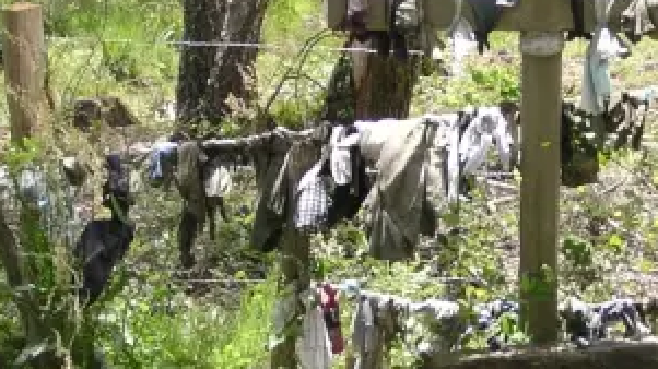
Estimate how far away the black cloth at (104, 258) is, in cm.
552.7
